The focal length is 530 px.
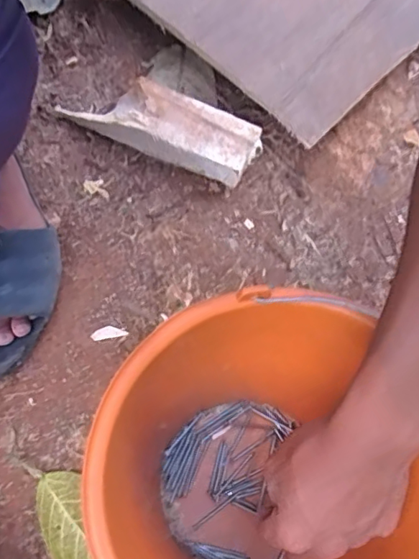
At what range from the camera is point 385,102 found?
0.647 metres

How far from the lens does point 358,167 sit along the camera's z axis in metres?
0.612

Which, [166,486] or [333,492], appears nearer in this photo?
[333,492]

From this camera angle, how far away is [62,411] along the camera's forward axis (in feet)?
1.568

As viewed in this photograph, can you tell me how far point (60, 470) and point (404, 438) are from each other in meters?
0.295

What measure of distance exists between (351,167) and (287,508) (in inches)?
15.61

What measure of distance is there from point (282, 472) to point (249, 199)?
0.319m

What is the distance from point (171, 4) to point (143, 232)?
0.243 m

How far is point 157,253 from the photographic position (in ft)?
1.794

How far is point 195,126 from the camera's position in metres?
0.568

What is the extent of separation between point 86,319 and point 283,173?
0.853 ft

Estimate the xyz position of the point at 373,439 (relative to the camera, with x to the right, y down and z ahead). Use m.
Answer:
(0.095, 0.094, 0.313)

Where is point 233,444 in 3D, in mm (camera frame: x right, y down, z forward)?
(22, 151, 473)

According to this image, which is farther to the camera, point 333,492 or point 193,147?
point 193,147

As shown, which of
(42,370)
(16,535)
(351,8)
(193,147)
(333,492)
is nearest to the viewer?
(333,492)

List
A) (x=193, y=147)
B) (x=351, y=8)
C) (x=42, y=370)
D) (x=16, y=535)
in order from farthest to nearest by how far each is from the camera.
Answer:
(x=351, y=8)
(x=193, y=147)
(x=42, y=370)
(x=16, y=535)

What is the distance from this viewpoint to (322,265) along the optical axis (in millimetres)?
565

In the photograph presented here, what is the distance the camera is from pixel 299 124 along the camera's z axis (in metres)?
0.570

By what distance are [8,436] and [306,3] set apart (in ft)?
1.771

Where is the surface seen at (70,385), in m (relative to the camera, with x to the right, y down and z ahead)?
(-0.133, 0.101, 0.488)

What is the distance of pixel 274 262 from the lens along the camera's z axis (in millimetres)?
562

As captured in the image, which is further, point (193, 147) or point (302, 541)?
point (193, 147)

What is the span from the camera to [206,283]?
1.780 feet
